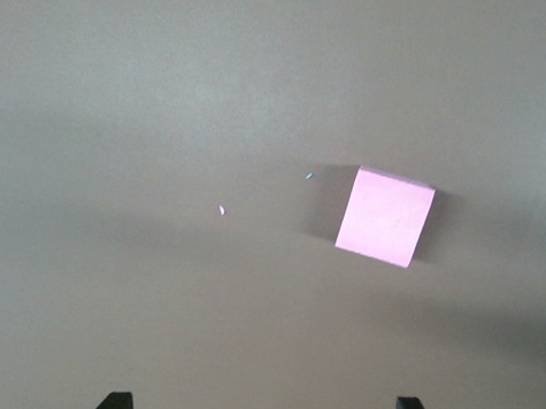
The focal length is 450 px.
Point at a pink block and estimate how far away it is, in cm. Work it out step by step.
Pixel: (387, 208)
Edges: (373, 257), (397, 177)
Apparent size = √((397 - 373)² + (257 - 177)²) = 84 px
Actual size ≈ 6.4 cm
Depth = focal length × actual size / apparent size = 450 × 6.4 / 84 = 34.3 cm
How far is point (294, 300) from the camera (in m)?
0.434
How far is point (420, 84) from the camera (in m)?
0.373
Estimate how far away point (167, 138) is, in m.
0.420
